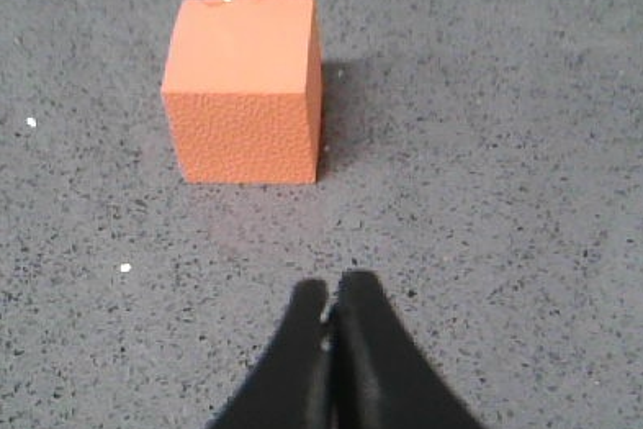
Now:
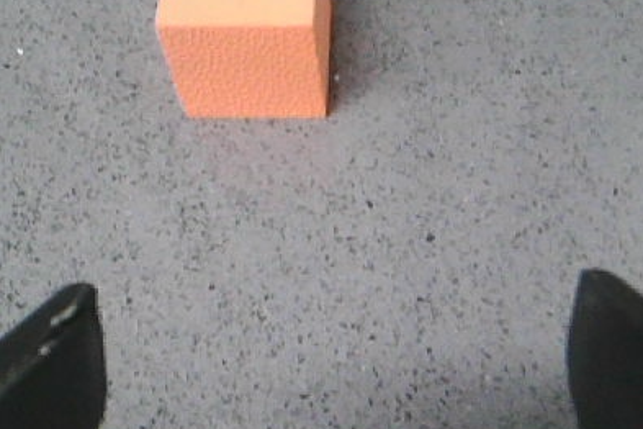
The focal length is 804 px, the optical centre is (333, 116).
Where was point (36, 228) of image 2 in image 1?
[37, 281]
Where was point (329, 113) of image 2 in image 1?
[319, 179]
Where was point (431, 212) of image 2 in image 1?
[412, 269]
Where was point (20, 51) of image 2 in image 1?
[31, 122]
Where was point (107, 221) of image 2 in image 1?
[104, 275]
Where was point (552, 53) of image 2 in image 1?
[526, 129]
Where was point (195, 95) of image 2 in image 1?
[194, 160]
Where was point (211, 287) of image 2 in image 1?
[202, 337]
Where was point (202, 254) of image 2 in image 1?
[193, 306]
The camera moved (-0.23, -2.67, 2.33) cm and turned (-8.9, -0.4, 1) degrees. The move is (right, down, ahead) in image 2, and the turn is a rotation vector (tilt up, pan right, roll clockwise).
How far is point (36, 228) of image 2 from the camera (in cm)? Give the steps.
In image 1: (37, 281)
Lens distortion: small
Without the rotation = (37, 281) rotated by (8.9, 0.4, -1) degrees = (51, 159)
Parallax in y = 159 - 228 = -69 px
Pixels from centre = 159 - 116 = 43 px
Depth = (focal length * move down - pixels from centre * move ahead) / parallax = (804 * (-2.67) - 43 * 2.33) / (-69) = (-2146.68 - 100.19) / (-69) = -2246.87 / (-69) = 32.6 cm
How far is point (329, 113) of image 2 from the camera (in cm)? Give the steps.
In image 1: (319, 179)
Lens distortion: small
Without the rotation = (319, 179) rotated by (8.9, 0.4, -1) degrees = (325, 54)
Parallax in y = 54 - 113 = -59 px
Pixels from centre = 54 - 116 = -62 px
Depth = (focal length * move down - pixels from centre * move ahead) / parallax = (804 * (-2.67) - (-62) * 2.33) / (-59) = (-2146.68 - (-144.46)) / (-59) = -2002.22 / (-59) = 33.9 cm
